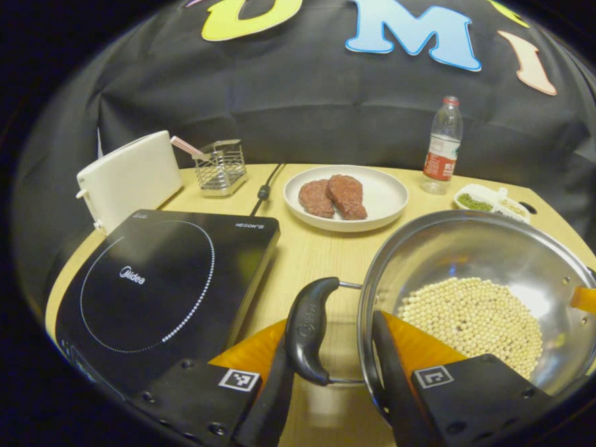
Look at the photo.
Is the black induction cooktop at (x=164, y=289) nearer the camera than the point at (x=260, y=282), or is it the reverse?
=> black induction cooktop at (x=164, y=289)
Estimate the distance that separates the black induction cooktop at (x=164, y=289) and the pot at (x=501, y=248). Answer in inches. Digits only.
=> 14.4
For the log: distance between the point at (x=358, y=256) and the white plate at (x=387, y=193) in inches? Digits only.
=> 6.9
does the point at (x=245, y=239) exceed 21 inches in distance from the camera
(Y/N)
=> N.
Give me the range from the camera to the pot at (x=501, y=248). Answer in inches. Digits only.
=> 6.5
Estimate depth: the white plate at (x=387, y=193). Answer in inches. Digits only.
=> 14.4
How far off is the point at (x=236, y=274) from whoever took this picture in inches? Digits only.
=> 7.3
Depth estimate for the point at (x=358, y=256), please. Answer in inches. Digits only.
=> 10.3
